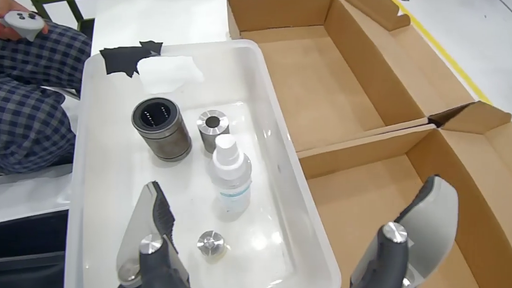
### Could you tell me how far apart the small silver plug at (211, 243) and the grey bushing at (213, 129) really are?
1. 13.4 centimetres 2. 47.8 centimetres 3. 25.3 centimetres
1.

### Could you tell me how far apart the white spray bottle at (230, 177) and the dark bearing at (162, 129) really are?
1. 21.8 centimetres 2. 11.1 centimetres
2.

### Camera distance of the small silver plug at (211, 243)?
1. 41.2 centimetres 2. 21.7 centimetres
2.

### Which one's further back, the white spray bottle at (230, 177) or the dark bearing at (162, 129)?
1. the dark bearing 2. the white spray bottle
1.

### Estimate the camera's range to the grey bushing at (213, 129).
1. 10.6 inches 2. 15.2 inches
1.

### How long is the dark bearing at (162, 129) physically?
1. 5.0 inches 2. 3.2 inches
2.

